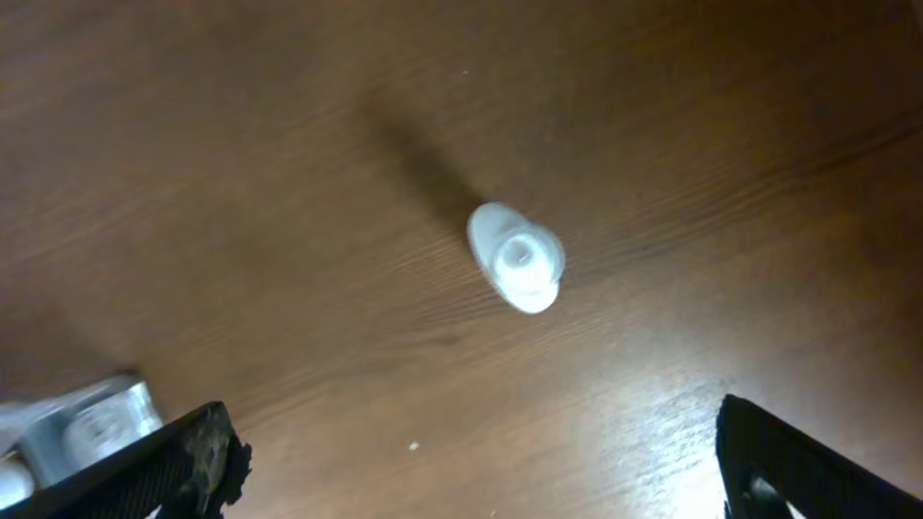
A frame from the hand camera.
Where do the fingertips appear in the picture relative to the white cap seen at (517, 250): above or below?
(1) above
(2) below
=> (2)
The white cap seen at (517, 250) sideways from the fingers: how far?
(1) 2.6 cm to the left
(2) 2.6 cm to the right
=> (2)
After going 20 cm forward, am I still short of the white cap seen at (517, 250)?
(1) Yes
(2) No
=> (2)
